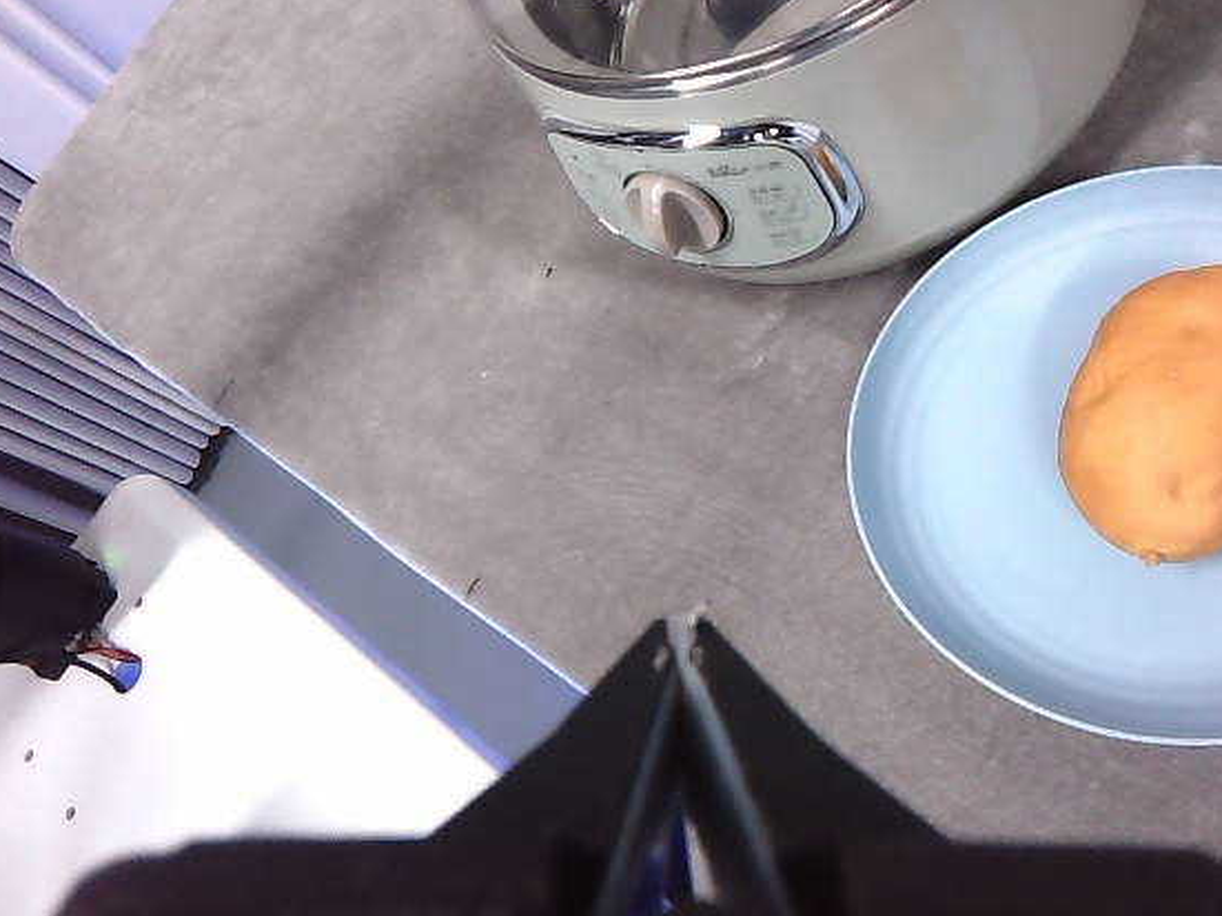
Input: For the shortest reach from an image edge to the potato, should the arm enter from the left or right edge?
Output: right
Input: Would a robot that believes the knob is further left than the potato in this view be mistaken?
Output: no
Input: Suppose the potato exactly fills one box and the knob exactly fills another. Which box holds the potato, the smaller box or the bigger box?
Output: the bigger box
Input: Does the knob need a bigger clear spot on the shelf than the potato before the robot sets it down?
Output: no
